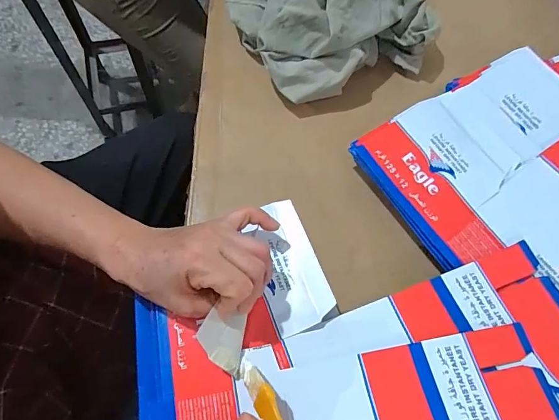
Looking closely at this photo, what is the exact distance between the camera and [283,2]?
0.400 metres

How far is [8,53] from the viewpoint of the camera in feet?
4.143

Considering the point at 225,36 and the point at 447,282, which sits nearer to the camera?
the point at 447,282

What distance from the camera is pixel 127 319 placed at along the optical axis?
0.420m

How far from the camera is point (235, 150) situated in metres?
0.424

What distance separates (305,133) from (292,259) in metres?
0.161

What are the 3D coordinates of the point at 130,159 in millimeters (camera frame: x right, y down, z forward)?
(-170, -57, 435)

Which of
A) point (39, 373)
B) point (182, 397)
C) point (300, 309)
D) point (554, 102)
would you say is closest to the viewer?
point (182, 397)

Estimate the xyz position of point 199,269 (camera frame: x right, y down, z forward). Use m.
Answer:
(-0.053, 0.039, 0.252)

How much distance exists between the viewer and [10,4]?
4.291 feet

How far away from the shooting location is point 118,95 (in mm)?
1251

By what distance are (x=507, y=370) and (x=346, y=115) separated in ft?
0.948

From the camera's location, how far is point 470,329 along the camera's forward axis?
0.323 m

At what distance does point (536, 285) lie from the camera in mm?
345

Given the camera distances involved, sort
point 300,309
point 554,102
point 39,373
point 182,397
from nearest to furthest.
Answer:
point 182,397, point 300,309, point 39,373, point 554,102

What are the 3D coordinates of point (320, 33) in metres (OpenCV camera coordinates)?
(0.042, -0.181, 0.402)

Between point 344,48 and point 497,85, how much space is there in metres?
0.176

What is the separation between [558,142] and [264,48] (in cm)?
31.7

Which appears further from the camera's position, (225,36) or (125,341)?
(225,36)

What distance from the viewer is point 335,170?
1.356 ft

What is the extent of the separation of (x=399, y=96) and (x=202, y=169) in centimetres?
24.6

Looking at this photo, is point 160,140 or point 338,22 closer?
point 338,22

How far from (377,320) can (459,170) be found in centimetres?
17.2
